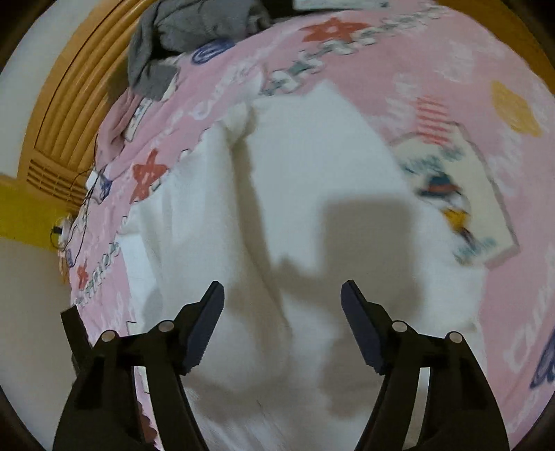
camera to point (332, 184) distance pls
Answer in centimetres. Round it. 21 centimetres
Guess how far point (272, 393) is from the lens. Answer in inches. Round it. 7 inches
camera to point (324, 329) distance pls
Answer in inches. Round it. 7 inches
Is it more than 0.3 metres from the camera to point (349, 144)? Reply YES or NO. NO
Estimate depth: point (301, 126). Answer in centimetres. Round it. 23 centimetres
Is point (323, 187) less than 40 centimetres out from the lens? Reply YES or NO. YES
